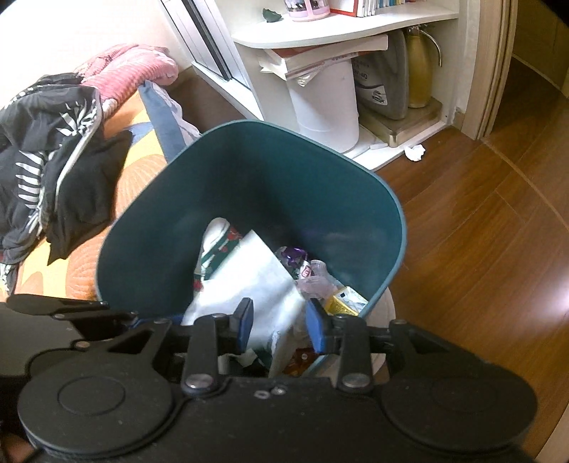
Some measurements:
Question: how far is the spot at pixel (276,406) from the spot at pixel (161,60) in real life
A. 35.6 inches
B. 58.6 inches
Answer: A

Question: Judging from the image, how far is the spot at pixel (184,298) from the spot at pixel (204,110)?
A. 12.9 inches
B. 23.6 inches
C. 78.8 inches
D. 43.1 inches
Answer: D

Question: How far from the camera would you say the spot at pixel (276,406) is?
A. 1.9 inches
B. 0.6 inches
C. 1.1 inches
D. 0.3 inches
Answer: A

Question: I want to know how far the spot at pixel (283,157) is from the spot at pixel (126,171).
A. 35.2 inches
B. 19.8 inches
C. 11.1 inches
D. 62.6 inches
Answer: C

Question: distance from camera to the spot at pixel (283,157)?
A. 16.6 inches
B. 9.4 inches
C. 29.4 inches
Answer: B

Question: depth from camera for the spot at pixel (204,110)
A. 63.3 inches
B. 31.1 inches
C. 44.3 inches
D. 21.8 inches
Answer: C

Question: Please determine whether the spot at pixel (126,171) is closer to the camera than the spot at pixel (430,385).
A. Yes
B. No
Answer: B

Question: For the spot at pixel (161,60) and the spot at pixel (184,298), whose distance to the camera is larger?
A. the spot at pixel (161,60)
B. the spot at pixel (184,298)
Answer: A

